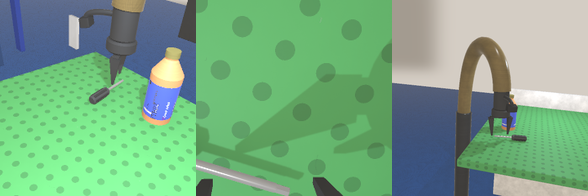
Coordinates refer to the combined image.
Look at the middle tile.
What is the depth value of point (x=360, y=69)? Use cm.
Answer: 16 cm
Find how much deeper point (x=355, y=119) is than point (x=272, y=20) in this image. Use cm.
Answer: 3 cm
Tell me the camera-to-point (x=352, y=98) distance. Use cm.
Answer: 17 cm
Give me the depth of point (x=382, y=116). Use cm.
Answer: 18 cm
